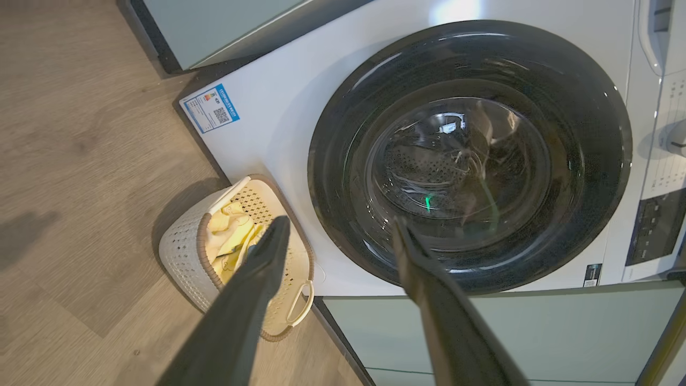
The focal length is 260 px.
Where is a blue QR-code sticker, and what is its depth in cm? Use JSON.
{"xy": [210, 107], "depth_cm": 50.6}
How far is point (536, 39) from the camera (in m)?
0.30
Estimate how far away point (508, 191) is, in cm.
44.3
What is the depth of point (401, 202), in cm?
51.4
